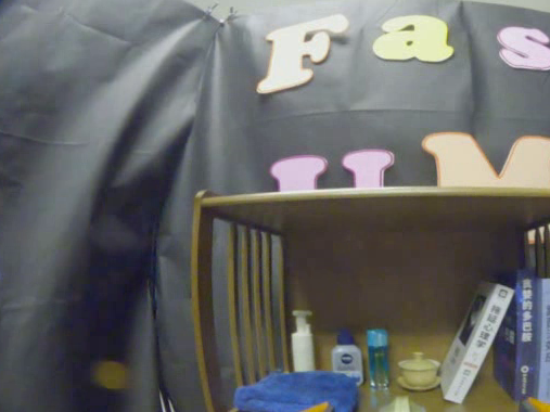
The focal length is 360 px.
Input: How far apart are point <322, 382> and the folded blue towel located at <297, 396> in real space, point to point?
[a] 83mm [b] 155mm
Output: a
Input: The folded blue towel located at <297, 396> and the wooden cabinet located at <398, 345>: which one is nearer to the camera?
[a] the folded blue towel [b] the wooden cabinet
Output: a
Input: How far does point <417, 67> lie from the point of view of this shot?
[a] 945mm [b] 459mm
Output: a
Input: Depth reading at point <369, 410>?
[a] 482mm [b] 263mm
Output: a
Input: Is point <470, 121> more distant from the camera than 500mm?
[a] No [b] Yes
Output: b
